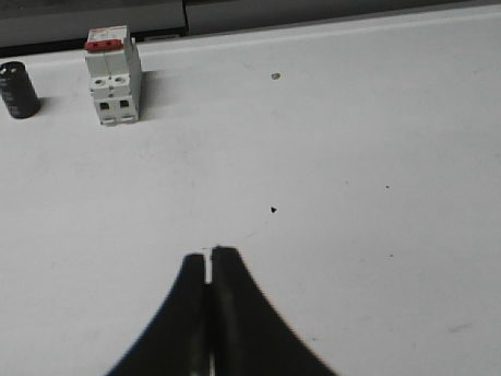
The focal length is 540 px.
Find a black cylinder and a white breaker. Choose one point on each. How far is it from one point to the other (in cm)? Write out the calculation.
Black cylinder: at (11, 79), depth ~ 48.1 cm
White breaker: at (114, 62), depth ~ 46.2 cm
Gap in the image plane ~ 9.5 cm
Depth gap = 48.1 - 46.2 = 1.9 cm
Total distance = sqrt(gap in the image plane**2 + depth gap**2) = sqrt(9.5**2 + 1.9**2) = 9.7 cm
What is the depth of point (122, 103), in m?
0.472
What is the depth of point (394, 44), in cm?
53.1
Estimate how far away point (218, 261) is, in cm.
11.0
